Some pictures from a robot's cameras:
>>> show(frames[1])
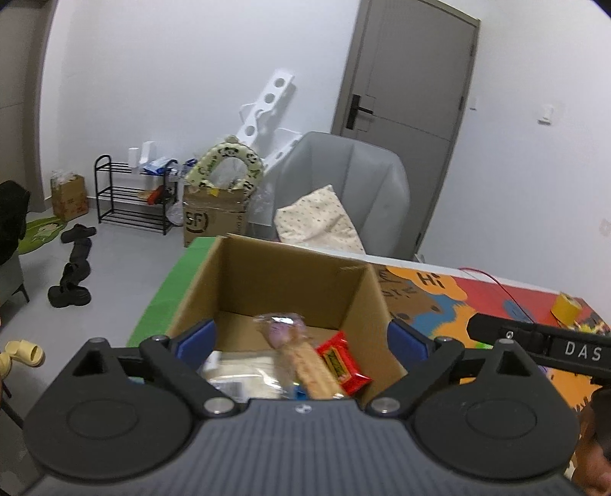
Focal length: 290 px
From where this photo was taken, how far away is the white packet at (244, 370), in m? ~0.199 metres.
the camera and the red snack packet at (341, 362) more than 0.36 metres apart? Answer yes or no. No.
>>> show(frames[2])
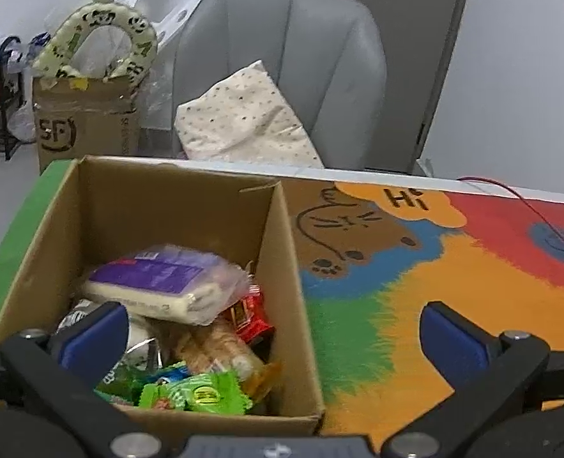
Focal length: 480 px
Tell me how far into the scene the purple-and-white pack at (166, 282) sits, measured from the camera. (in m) ~0.285 metres.
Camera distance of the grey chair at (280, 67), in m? ~1.062 metres.
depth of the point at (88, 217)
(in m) ~0.353 metres.
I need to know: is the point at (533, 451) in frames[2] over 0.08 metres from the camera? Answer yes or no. No.
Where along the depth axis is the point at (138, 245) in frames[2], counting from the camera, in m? ~0.374 metres.
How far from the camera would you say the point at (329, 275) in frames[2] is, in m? ~0.439 metres.
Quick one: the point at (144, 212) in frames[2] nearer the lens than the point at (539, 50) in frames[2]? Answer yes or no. Yes.
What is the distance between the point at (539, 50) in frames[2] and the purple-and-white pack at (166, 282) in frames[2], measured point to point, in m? ~1.553 metres.
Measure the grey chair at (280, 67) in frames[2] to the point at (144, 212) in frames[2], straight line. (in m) ~0.798 metres.
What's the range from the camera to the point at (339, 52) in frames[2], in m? ~1.025 metres.
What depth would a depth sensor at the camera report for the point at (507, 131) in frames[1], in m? ~1.154 metres.
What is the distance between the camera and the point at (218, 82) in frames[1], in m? ~1.536 metres.
